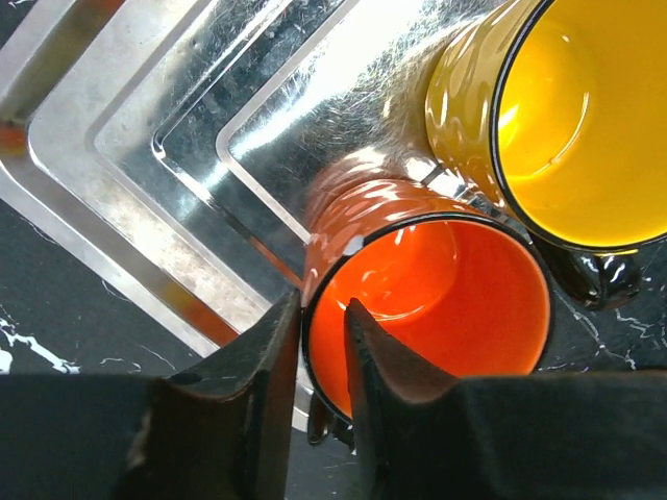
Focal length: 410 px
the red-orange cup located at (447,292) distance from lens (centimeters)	20.7
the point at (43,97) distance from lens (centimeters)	18.5
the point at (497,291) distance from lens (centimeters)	17.4
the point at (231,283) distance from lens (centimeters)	22.2
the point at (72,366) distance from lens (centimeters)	23.6
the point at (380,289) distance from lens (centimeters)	21.8
